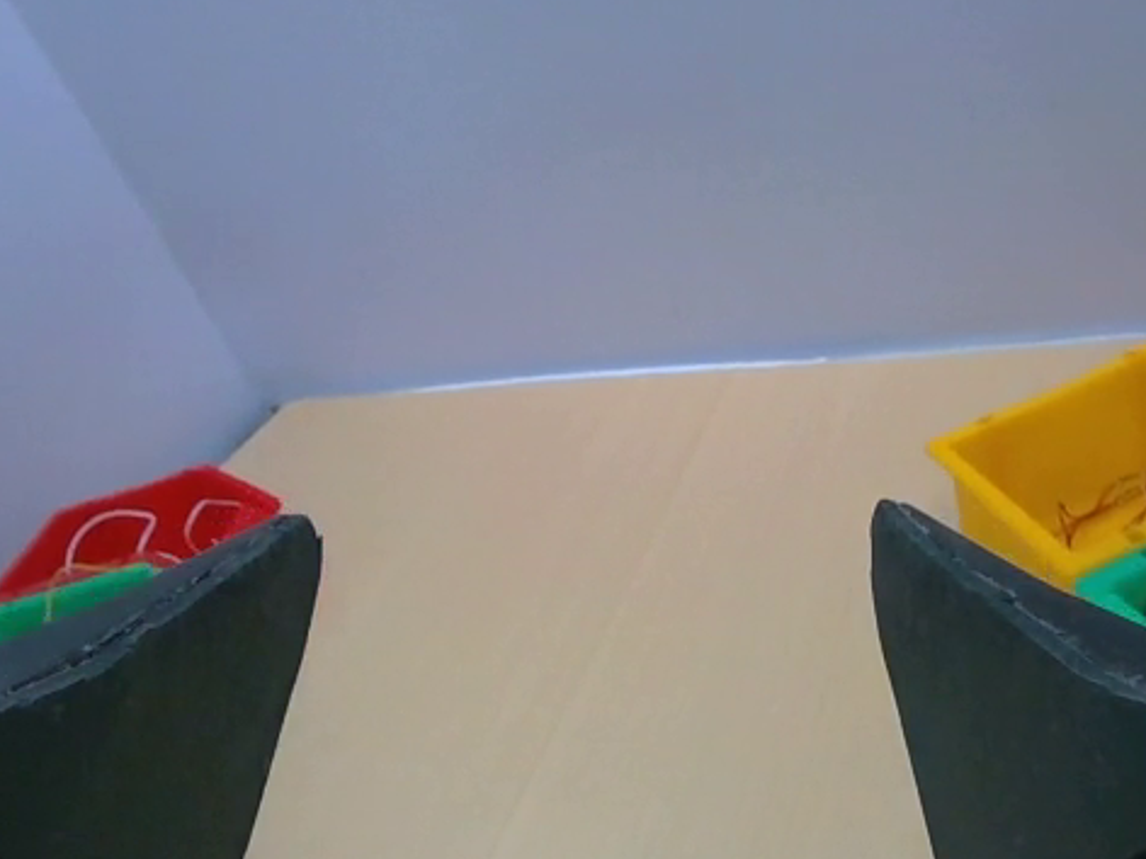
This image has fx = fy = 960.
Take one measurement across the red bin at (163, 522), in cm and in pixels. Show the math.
Actual span ≈ 19.2 cm
Edge pixels: (4, 573), (263, 491)
Span in pixels = √((263 − 4)² + (573 − 491)²) = 272 px
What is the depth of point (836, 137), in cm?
65.0
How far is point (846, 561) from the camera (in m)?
0.555
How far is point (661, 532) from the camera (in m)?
0.630
